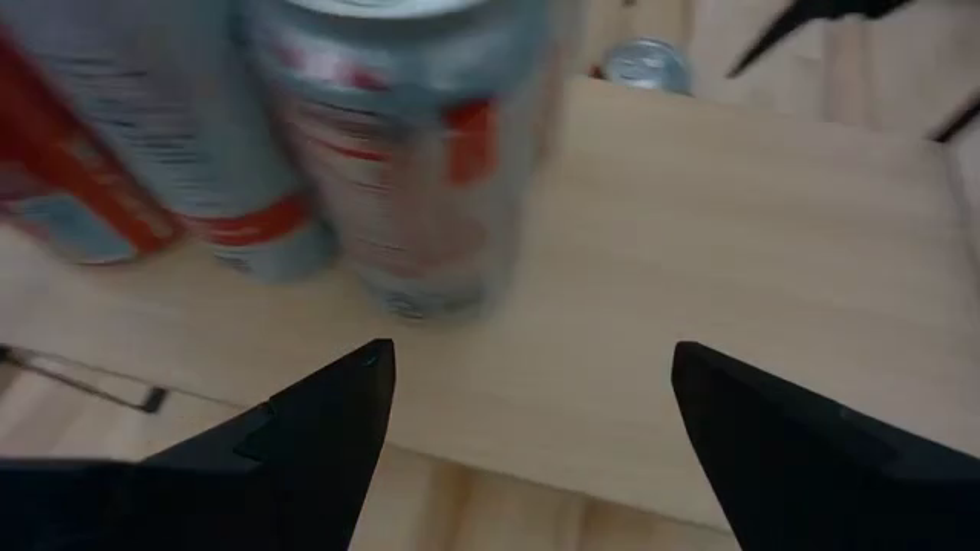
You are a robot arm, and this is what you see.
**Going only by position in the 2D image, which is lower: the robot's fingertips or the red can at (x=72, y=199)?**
The robot's fingertips are lower in the 2D image.

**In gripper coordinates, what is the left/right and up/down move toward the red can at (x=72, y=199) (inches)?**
Go 5.6 inches to the left and 1.0 inches up.

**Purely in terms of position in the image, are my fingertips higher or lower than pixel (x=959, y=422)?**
The fingertips are higher in the image.

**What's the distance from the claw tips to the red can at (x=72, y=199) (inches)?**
Something like 6.1 inches.

